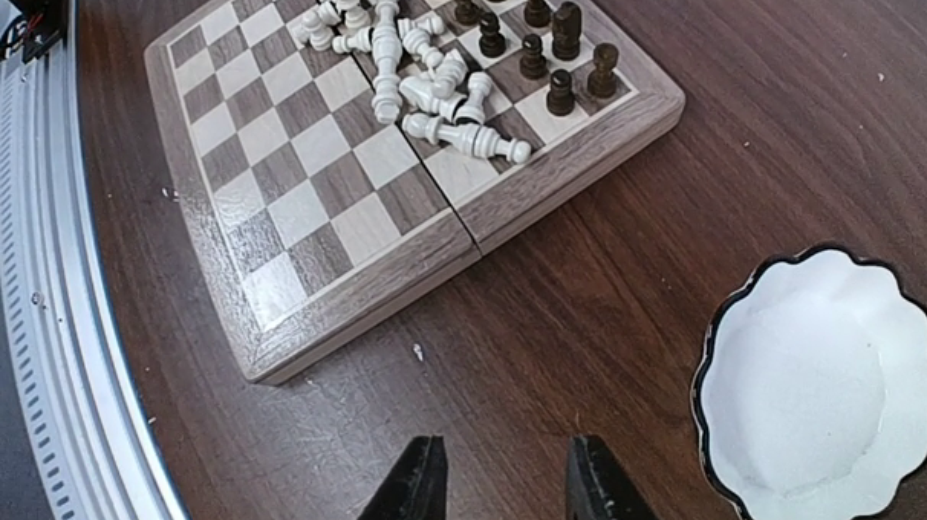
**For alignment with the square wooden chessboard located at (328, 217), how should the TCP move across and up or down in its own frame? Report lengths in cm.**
Left 9.2 cm, down 3.6 cm

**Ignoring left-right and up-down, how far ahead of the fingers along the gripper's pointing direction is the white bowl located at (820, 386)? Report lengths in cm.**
Around 9.7 cm

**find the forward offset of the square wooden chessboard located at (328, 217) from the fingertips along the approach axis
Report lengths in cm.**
Around 17.5 cm

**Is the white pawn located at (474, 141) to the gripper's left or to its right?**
Left

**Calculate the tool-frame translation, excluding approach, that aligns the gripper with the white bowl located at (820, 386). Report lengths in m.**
Right 0.166 m, down 0.096 m

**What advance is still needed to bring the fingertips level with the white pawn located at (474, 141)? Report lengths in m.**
Around 0.184 m

